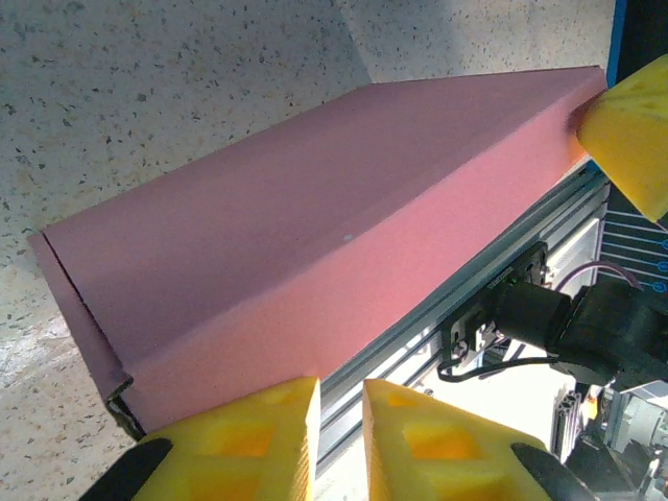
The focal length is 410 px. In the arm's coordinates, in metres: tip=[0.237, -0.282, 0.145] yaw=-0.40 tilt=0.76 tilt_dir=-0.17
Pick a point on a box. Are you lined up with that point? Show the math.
Box: at (314, 231)
Spot straight below the gripper: (144, 258)
Error right in the image ≈ 0.004 m
Error up in the image ≈ 0.036 m
Image right, in the arm's axes = (cos(yaw), sin(yaw)) = (cos(-0.40), sin(-0.40)) = (0.921, -0.389)
Image up, in the arm's axes = (-sin(yaw), cos(yaw)) = (0.389, 0.921)
Move = error right × image right + error up × image up = 0.004 × (0.921, -0.389) + 0.036 × (0.389, 0.921) = (0.018, 0.032) m
Goal = tip + move = (0.237, -0.282) + (0.018, 0.032) = (0.255, -0.250) m
Distance to move = √(0.018² + 0.032²) = 0.037 m
Lined up (within 0.02 m)? 0.037 ≥ 0.02, so no
